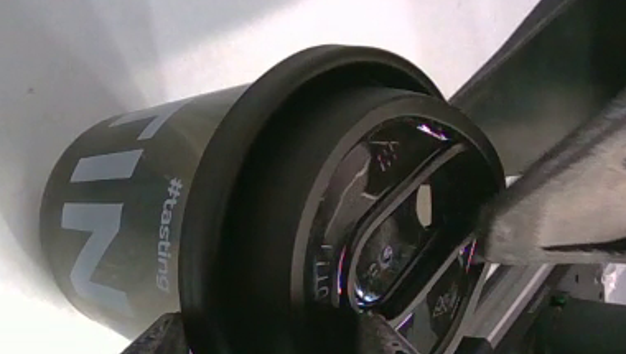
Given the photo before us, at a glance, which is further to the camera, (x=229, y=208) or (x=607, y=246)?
(x=607, y=246)

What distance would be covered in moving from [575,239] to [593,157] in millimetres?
20

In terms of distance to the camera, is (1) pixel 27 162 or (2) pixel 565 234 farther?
(1) pixel 27 162

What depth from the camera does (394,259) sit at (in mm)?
155

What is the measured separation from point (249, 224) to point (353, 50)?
0.150 feet

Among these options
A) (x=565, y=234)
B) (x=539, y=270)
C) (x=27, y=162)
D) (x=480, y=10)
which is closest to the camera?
(x=565, y=234)

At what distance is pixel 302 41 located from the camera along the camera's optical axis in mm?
294

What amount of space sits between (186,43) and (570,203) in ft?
0.474

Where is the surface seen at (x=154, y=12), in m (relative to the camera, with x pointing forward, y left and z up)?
(0.237, 0.053, 0.054)

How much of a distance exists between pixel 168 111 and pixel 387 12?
185 mm

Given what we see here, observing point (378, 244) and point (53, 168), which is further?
point (53, 168)

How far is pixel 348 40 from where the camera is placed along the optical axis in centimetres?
31.8

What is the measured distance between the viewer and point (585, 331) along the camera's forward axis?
1.468ft

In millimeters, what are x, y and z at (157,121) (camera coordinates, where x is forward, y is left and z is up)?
(177, 39, 14)

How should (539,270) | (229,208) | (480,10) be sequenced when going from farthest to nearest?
(539,270) → (480,10) → (229,208)

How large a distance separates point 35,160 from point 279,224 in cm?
10.5

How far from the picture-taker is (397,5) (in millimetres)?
346

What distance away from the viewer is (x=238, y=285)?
0.444 feet

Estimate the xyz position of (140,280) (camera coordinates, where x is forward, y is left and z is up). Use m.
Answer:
(0.158, 0.039, -0.024)

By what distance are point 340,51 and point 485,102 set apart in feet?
0.206

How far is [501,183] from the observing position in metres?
0.171

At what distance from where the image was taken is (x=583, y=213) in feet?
0.522

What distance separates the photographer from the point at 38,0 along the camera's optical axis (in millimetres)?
205
